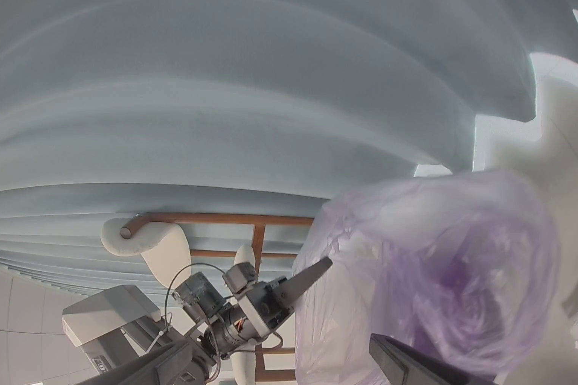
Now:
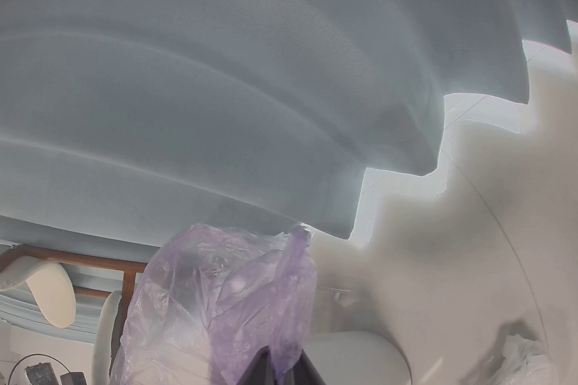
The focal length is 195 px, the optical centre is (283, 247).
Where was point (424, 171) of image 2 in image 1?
[526, 119]
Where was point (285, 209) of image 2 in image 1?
[430, 148]
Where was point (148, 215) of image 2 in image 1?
[291, 164]
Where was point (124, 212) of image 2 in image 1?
[270, 163]
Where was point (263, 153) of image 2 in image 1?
[413, 102]
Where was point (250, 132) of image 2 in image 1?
[404, 84]
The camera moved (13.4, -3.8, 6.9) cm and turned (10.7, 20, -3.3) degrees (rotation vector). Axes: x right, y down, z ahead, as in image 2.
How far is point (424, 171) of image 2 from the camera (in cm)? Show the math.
Match in image 1: (526, 119)
Lens distortion: too large to triangulate
Depth: about 24.1 cm
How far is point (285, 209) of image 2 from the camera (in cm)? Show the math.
Match in image 1: (430, 148)
Lens distortion: too large to triangulate
Depth: about 26.3 cm
